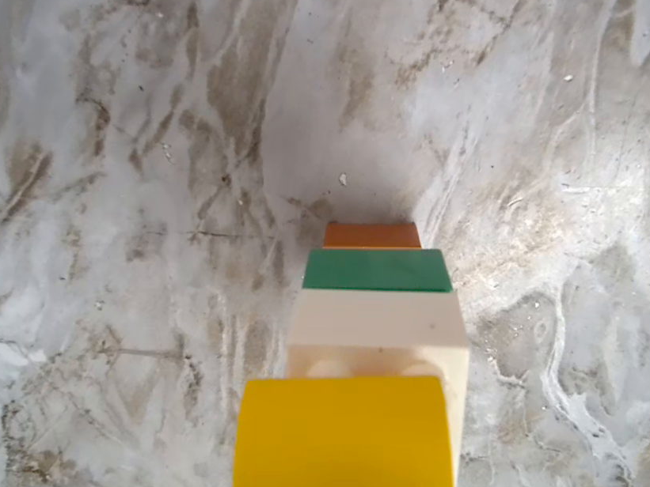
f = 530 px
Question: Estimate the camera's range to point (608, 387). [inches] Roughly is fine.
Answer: 8 in.

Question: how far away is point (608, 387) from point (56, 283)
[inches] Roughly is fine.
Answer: 8 in.

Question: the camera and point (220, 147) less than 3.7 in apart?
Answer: No.

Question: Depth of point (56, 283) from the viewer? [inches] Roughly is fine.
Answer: 8 in.

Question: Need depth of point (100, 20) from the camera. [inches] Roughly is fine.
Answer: 7 in.

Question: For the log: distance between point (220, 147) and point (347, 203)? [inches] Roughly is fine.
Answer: 2 in.

